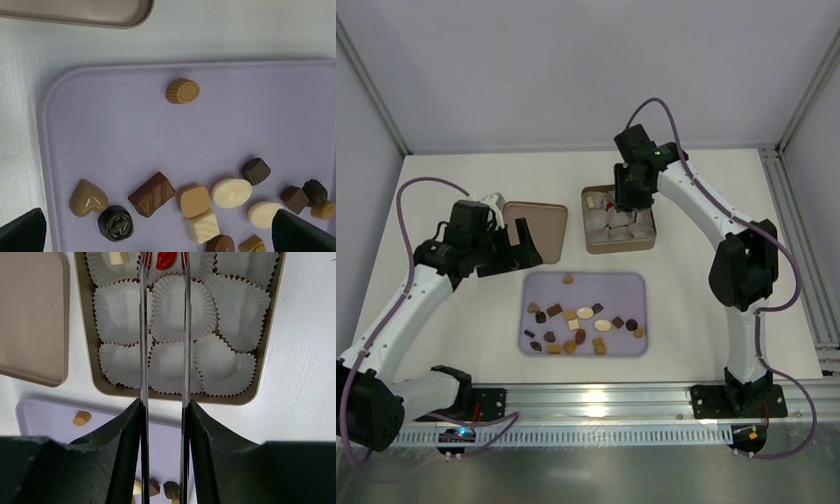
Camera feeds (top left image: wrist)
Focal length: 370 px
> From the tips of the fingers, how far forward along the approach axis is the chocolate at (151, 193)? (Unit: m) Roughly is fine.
The chocolate at (151, 193) is 0.10 m ahead.
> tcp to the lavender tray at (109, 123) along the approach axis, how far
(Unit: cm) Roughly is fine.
Looks like 13 cm.
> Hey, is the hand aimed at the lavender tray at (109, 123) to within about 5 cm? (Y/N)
N
